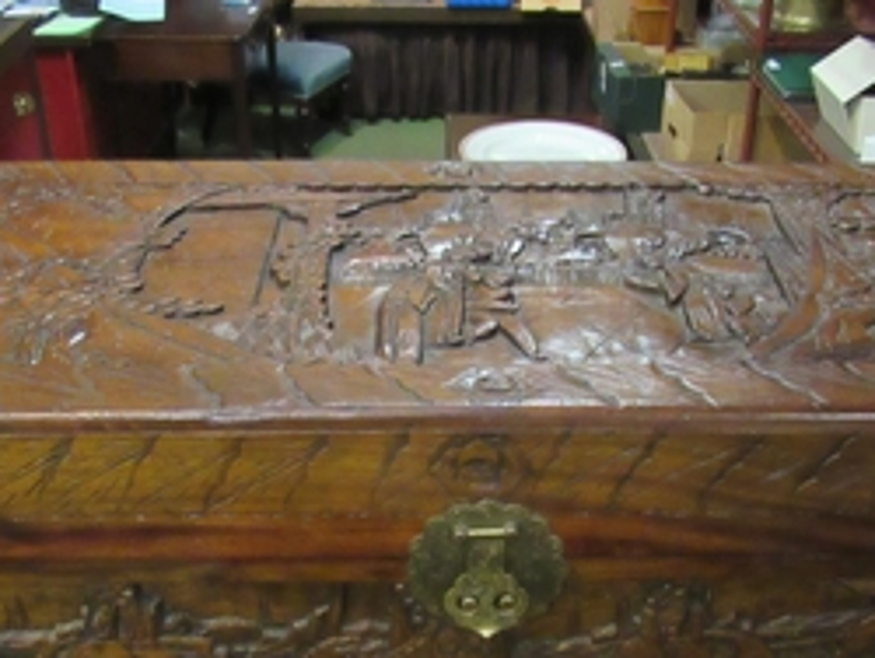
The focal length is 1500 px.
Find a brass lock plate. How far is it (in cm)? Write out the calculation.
Location: (488, 565)
Opposite edges: (411, 565), (565, 565)
Size in the image = 565 - 411 = 154 px
Actual size ≈ 11.1 cm
Distance from the camera = focal length * actual size / size in the image = 1500 * 11.1 / 154 = 108.1 cm
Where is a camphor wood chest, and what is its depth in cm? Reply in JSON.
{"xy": [477, 519], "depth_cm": 106.8}
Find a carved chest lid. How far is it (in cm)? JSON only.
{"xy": [460, 299], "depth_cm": 118.3}
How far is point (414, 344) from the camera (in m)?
1.122
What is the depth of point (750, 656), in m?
1.148
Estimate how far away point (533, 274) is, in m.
1.226
